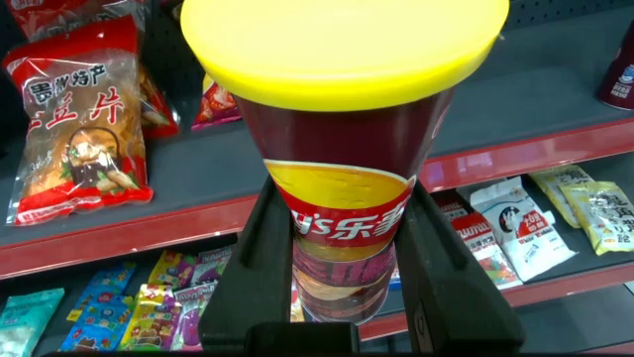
point (32,253) camera distance = 38.4 cm
point (515,116) distance to camera = 39.4 cm
point (46,239) distance to camera = 38.0 cm
camera range to point (603,171) = 81.7 cm
Distance (point (46,239), point (22,310)) = 62.7 cm
point-to-point distance point (32,253)–point (515,116) = 61.1 cm
line length point (190,76) to point (139,288) = 53.4 cm
